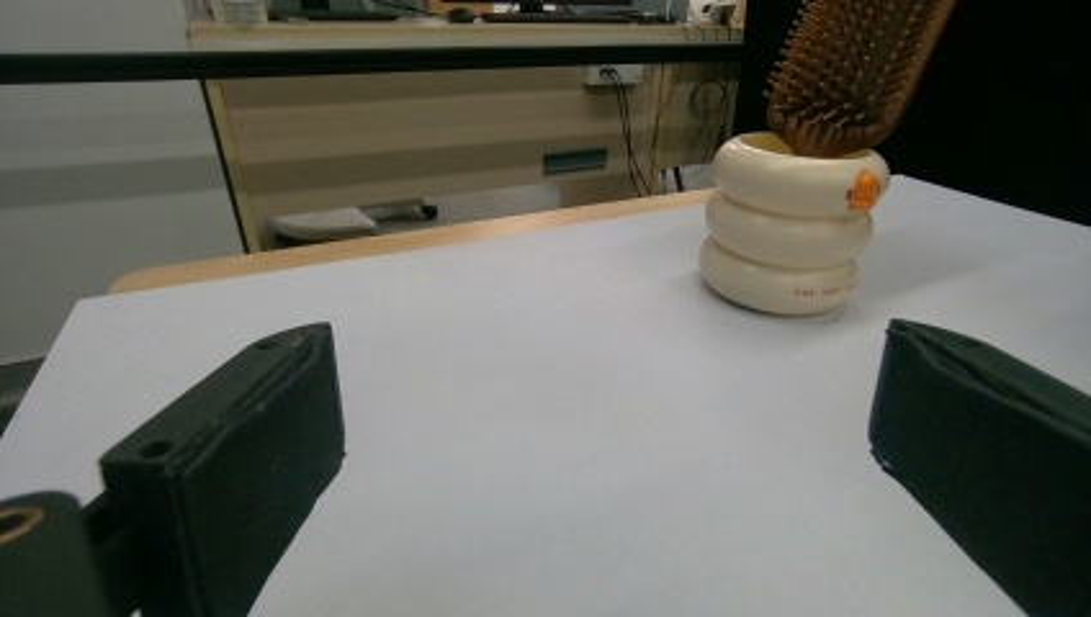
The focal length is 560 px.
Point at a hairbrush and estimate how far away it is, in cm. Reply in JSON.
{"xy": [860, 42], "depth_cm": 32.4}
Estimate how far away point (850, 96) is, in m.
0.33
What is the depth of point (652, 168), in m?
1.75
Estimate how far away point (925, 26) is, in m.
0.31
